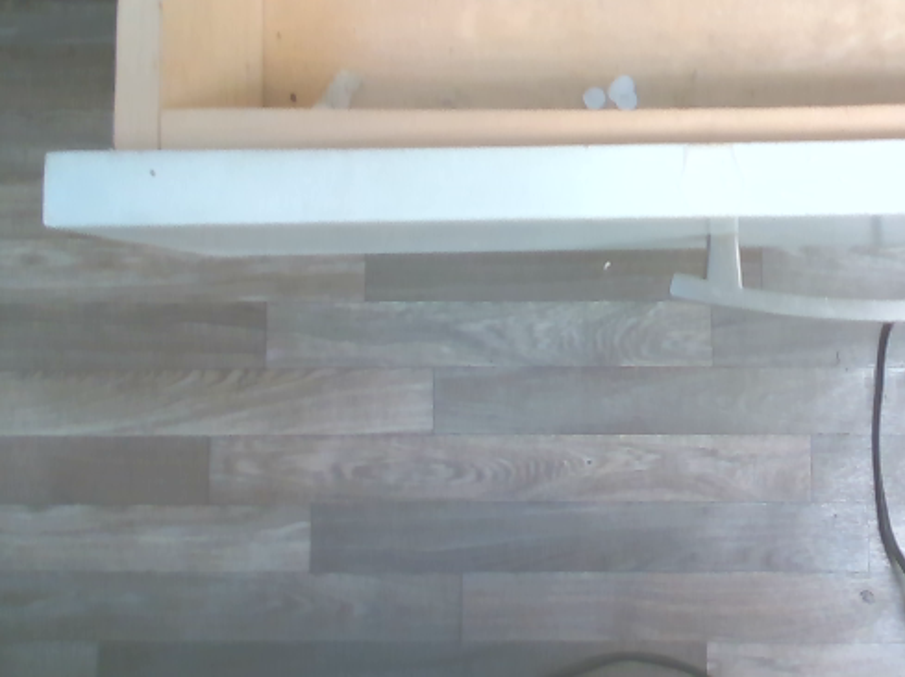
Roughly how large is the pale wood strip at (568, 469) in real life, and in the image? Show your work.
Physical size ≈ 59.4 cm
Endpoints: (211, 469), (809, 469)
Size in pixels = 809 - 211 = 598 px
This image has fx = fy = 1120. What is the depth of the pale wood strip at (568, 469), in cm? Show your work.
Depth = focal length × physical size / size in pixels = 1120 × 59.4 / 598 = 111.3 cm
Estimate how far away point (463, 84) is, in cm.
41.9
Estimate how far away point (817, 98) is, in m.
0.419
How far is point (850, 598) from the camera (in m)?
1.102
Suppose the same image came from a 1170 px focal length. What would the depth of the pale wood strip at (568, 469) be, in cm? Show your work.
Depth = focal length × physical size / size in pixels = 1170 × 59.4 / 598 = 116.2 cm
